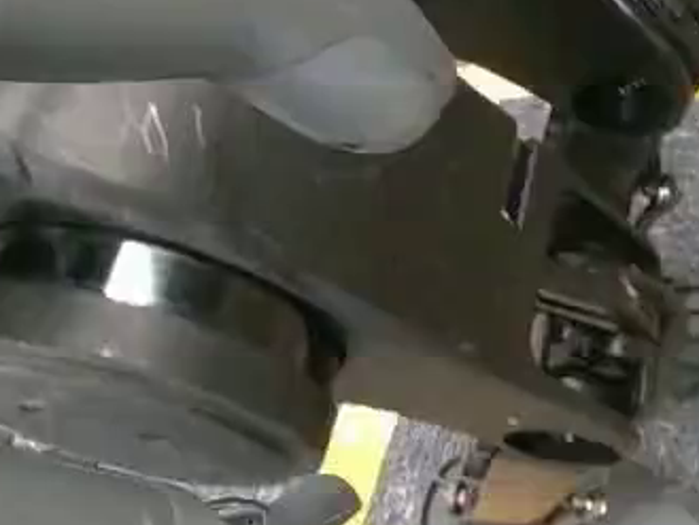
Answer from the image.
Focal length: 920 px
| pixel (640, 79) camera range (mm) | 397 |
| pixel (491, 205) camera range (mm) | 297 |
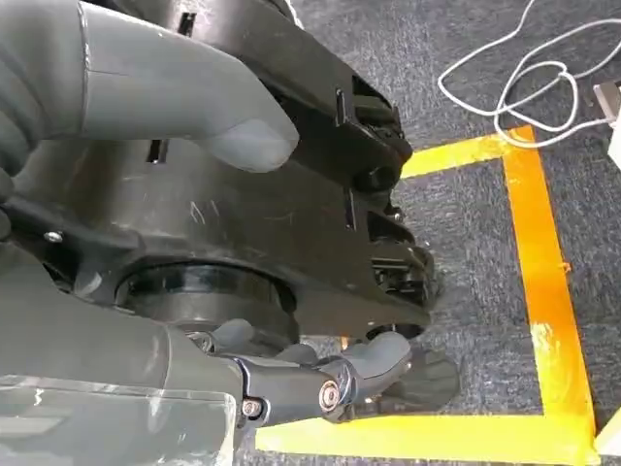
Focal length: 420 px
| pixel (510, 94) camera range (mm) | 845 |
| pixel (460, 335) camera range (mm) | 675 |
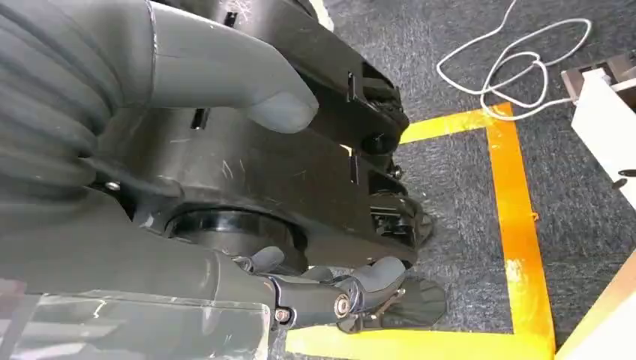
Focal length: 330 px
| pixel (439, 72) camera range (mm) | 899 |
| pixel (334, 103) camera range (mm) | 360 |
